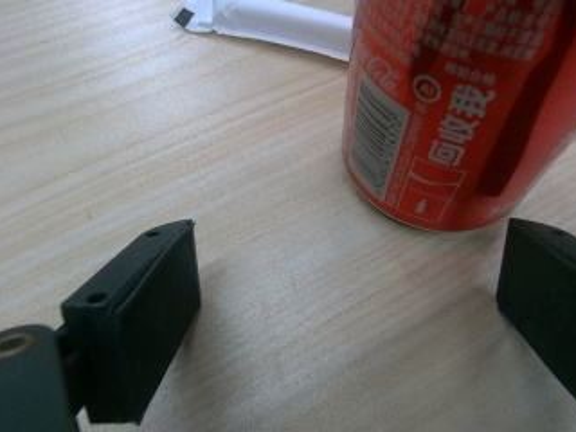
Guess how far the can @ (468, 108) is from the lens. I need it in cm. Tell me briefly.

7 cm or so.

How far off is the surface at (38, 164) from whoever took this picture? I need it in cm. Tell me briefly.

The depth is 13 cm.

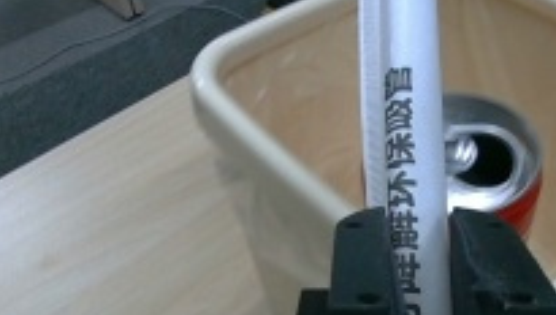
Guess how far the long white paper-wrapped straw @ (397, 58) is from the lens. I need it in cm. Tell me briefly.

12 cm or so.

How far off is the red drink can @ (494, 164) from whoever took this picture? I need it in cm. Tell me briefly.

The depth is 18 cm.

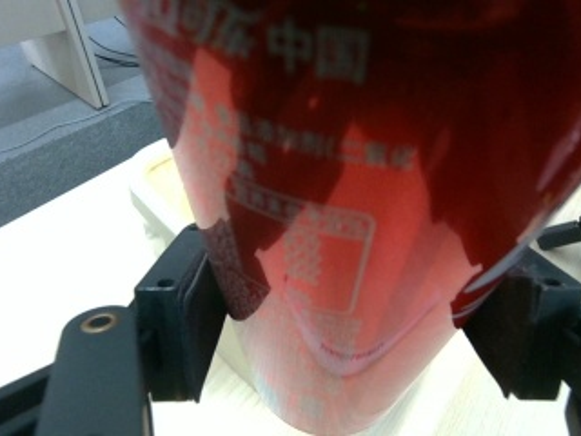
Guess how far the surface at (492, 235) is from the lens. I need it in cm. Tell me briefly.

5 cm or so.

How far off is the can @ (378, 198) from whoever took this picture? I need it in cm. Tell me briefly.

The depth is 4 cm.

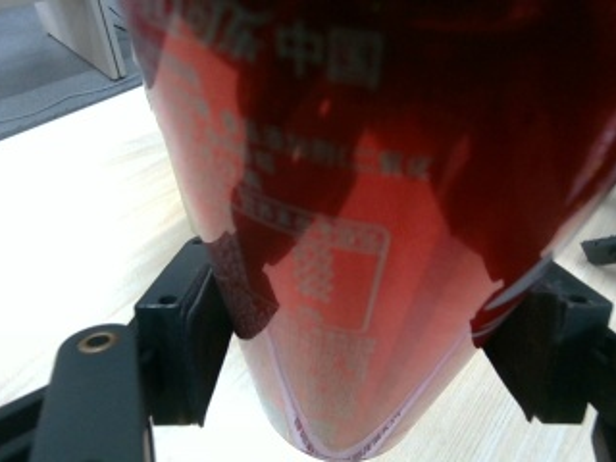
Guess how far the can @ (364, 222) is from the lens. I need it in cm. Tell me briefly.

4 cm or so.

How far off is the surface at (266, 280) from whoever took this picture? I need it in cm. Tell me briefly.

The depth is 6 cm.

